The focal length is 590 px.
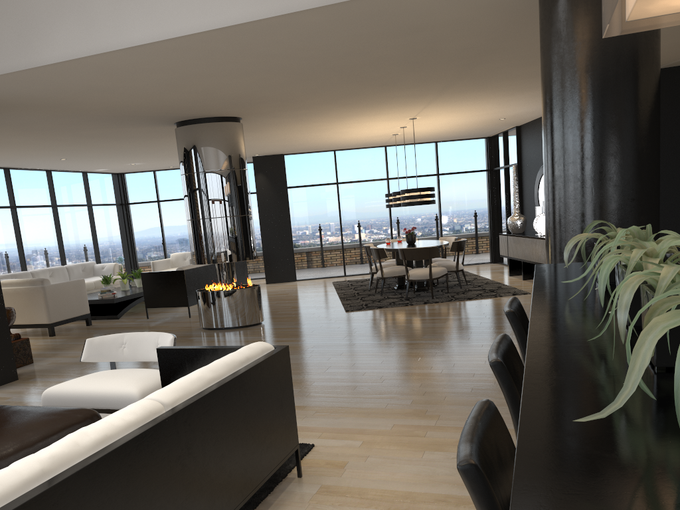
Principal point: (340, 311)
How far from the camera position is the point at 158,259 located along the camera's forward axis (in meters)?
13.9

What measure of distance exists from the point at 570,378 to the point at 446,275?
813 centimetres

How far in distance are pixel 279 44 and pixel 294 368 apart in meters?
2.80

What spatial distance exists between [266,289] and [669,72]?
306 inches

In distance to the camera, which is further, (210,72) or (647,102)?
(210,72)

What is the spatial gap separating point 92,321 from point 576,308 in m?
9.25

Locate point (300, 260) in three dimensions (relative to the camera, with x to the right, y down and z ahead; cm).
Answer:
(-87, -111, 1293)

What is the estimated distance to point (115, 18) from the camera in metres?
4.27

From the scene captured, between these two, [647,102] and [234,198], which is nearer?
[647,102]

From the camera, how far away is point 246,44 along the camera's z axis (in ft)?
14.7

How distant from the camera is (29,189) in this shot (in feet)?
36.8

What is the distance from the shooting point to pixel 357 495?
2982 millimetres

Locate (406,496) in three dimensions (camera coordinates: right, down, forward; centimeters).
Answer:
(33, 92, 292)

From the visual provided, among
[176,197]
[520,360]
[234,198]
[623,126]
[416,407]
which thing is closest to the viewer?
[520,360]

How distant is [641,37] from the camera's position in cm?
364

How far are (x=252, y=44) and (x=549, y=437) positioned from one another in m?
4.36

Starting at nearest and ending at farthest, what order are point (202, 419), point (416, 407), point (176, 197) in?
1. point (202, 419)
2. point (416, 407)
3. point (176, 197)

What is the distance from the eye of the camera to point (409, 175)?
41.8 ft

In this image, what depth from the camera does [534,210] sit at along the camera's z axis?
1078 cm

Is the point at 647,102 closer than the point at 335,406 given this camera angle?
Yes

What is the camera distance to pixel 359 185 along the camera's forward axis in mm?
12727

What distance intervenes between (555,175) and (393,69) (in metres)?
2.53

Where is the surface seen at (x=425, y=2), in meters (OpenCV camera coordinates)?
(0.57, -2.05, 3.89)
